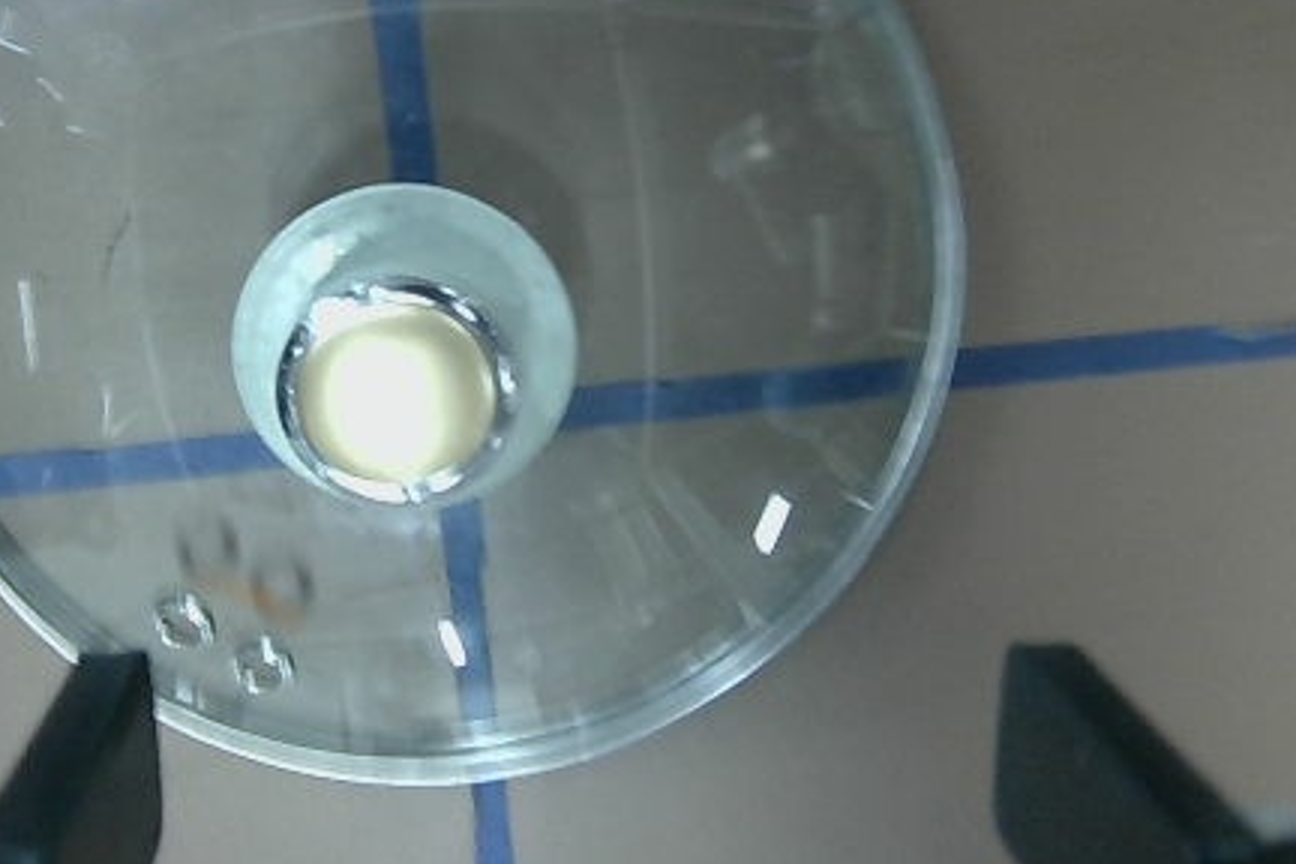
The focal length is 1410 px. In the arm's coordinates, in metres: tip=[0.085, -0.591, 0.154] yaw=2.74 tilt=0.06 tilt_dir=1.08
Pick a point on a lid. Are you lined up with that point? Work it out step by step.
Lid: pixel (421, 235)
Where the gripper would land: (551, 380)
Gap right in the picture ≈ -0.024 m
Gap up in the picture ≈ 0.028 m
Picture right, in the arm's axes = (cos(yaw), sin(yaw)) = (cos(2.74), sin(2.74)) = (-0.920, 0.391)
Picture up, in the arm's axes = (-sin(yaw), cos(yaw)) = (-0.391, -0.920)
Move = gap right × picture right + gap up × picture up = -0.024 × (-0.920, 0.391) + 0.028 × (-0.391, -0.920) = (0.011, -0.035) m
Target = tip + move = (0.085, -0.591) + (0.011, -0.035) = (0.096, -0.626) m
Distance to move = √(0.011² + (-0.035)²) = 0.037 m
Lined up (within 0.02 m)? 0.037 ≥ 0.02, so no
